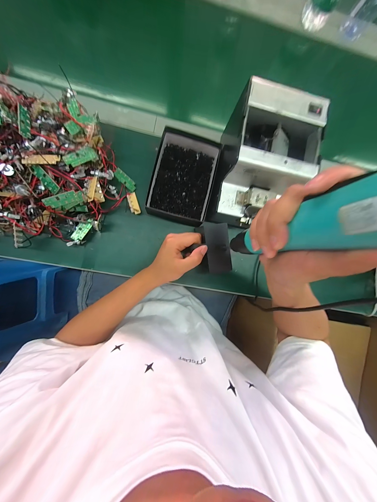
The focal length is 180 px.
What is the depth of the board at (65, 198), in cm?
28.8
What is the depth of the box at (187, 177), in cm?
36.5
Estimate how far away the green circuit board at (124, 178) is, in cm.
36.2
